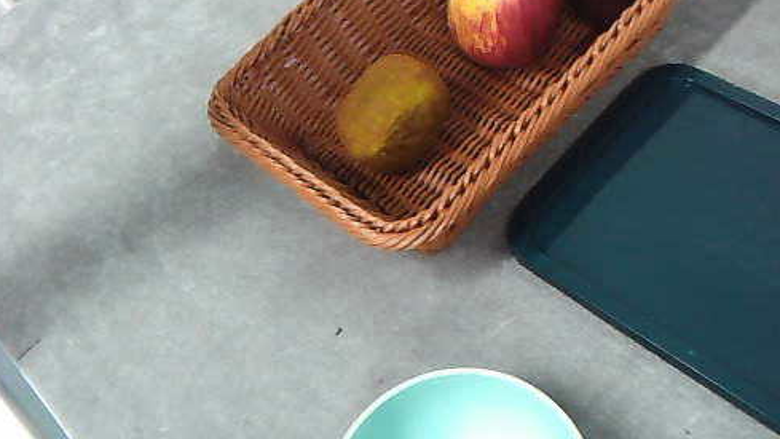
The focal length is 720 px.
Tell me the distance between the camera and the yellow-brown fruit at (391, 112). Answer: around 16.1 inches
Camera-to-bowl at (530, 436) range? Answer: around 13.7 inches
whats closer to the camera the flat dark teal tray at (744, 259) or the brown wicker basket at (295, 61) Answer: the flat dark teal tray
